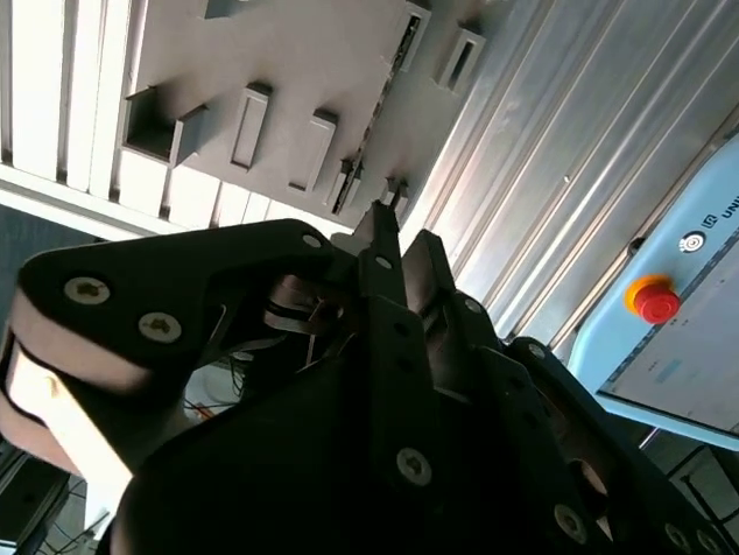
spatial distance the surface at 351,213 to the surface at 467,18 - 15 centimeters.
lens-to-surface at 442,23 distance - 29 centimeters.
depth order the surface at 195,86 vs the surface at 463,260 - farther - The surface at 463,260.
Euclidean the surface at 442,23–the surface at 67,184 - 30 centimeters.
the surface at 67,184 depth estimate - 36 centimeters.
